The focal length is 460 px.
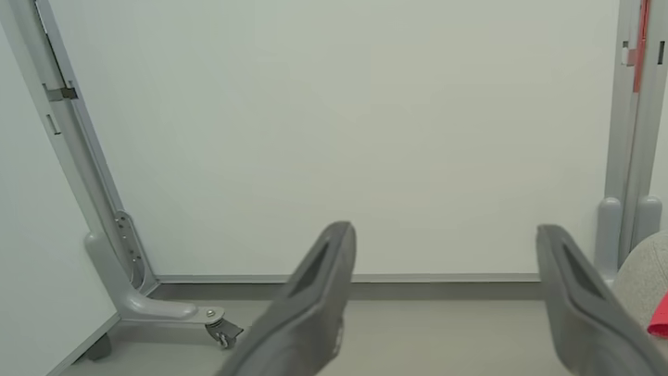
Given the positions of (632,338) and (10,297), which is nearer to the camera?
(632,338)

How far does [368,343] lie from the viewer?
852 millimetres

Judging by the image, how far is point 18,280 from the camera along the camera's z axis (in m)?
0.794

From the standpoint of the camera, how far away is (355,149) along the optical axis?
829 mm

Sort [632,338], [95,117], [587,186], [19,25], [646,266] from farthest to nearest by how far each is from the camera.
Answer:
1. [95,117]
2. [19,25]
3. [587,186]
4. [646,266]
5. [632,338]

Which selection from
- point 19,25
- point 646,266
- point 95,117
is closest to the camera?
point 646,266

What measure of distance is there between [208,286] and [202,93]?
0.451m

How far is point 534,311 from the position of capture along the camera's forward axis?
0.824m

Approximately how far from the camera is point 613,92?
2.155 feet

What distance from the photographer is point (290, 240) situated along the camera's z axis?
949 millimetres

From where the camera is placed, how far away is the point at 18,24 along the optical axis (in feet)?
2.657

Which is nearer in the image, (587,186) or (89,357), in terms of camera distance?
(587,186)

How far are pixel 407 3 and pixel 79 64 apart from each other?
613 millimetres

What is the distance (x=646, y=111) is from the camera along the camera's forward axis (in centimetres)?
65.2

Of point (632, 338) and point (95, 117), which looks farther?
point (95, 117)

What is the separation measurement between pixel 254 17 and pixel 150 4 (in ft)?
0.598

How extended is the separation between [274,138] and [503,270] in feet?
1.637

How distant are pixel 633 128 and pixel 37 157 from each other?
97.4 centimetres

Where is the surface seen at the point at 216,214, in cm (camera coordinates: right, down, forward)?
(-22.9, 5.4, 97.5)

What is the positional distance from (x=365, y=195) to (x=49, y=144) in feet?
1.738

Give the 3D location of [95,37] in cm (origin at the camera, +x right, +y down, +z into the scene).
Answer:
(-41.2, -26.5, 89.4)

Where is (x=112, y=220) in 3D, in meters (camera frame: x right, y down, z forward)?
(-0.433, 0.067, 1.005)

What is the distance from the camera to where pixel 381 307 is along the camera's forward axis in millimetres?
945
